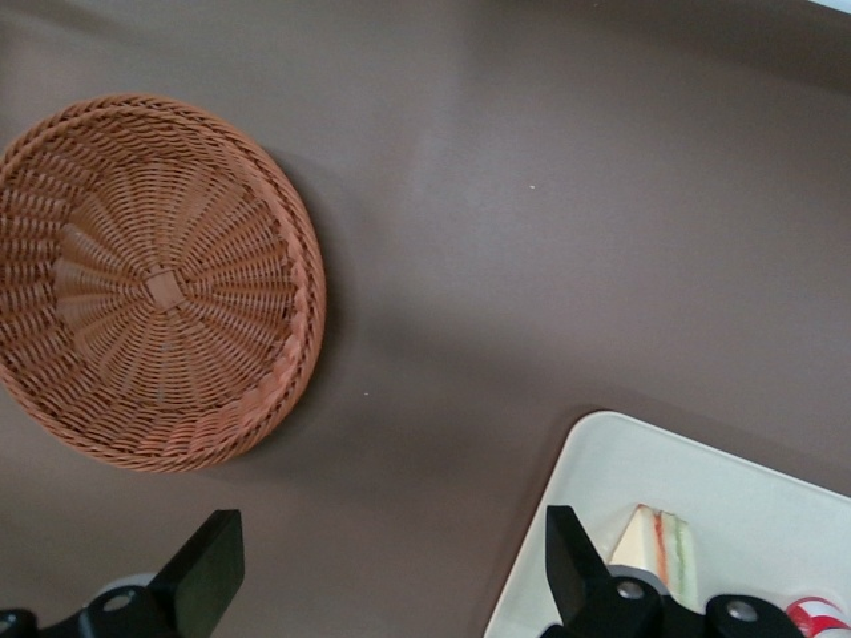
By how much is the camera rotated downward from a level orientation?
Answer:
~81°
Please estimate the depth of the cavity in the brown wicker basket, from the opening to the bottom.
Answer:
~0.05 metres
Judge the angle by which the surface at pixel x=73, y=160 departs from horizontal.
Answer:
~59°
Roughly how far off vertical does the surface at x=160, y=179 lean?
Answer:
~87°
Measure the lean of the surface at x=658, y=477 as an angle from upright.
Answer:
~90°
